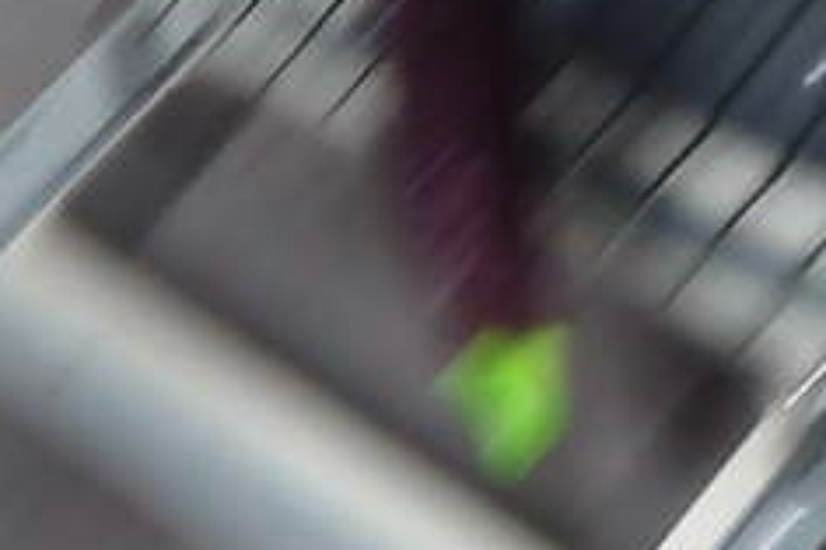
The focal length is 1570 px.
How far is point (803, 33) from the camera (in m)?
0.476
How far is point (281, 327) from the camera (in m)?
0.503
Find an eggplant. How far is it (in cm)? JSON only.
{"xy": [453, 40], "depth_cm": 40.0}
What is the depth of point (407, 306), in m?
0.496
